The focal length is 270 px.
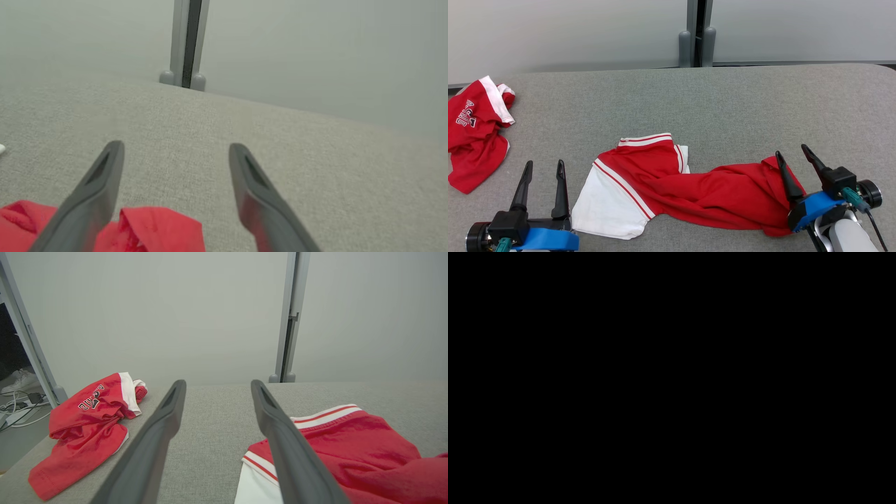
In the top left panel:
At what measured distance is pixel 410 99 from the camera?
2.310 ft

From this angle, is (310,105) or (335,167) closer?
(335,167)

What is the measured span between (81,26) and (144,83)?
1.333ft

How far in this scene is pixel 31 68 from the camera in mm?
354

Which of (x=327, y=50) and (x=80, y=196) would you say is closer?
(x=80, y=196)

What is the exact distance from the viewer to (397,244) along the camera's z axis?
0.217m

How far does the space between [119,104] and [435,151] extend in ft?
1.281

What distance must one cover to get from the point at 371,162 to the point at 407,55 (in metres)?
0.462

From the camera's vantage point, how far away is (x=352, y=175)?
0.277m

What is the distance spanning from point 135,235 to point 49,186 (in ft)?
0.326

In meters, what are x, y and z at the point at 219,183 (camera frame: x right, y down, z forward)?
(-0.004, 0.049, 0.226)

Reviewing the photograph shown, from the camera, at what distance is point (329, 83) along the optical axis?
695 millimetres

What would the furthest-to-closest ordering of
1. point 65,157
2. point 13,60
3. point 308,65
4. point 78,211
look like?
point 308,65
point 13,60
point 65,157
point 78,211

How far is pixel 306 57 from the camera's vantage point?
0.666 meters

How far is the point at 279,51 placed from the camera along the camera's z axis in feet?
2.171

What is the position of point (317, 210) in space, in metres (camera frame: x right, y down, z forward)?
(0.074, 0.068, 0.227)

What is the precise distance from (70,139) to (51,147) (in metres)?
0.018

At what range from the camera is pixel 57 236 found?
0.060m

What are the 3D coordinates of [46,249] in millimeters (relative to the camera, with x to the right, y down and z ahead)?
(-42, 30, 56)

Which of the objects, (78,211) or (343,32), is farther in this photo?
(343,32)

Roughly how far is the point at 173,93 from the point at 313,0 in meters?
0.411

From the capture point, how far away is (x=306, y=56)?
66.5 cm

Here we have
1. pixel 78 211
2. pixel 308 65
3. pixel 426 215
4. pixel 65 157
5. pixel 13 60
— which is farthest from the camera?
pixel 308 65
